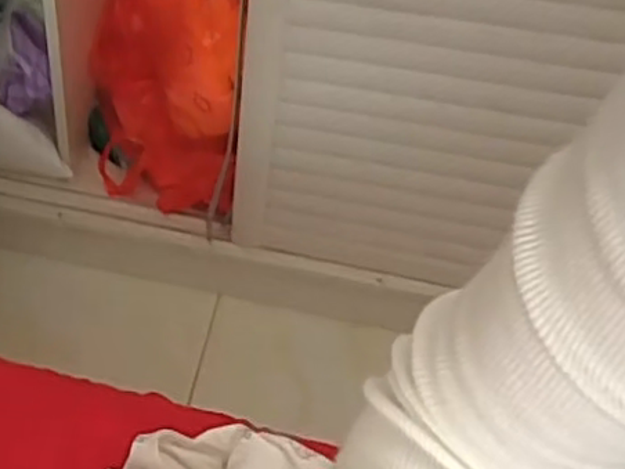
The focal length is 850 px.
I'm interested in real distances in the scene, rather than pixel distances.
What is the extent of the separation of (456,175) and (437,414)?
90.7 centimetres

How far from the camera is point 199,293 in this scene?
141.1cm

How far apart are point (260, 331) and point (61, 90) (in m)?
0.534

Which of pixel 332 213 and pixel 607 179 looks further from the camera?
pixel 332 213

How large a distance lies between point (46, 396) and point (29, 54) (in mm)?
721

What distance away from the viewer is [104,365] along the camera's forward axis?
1410 millimetres

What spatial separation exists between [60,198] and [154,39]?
0.310m

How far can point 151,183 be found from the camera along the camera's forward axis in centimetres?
138.4

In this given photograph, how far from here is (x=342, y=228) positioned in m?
1.323

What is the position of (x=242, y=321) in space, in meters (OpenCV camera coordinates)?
(-0.120, 0.143, 1.423)

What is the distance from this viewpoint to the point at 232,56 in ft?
4.020

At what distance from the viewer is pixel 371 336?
1.442 meters

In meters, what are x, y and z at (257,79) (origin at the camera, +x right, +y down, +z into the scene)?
(-0.077, -0.213, 1.157)

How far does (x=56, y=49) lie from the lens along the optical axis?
1.363 metres

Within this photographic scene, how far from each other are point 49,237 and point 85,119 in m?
0.235

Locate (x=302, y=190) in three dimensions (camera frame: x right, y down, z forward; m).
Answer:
(-0.019, -0.068, 1.281)

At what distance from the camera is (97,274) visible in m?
1.407

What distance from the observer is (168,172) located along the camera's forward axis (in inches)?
53.52

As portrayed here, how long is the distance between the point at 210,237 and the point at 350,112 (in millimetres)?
325
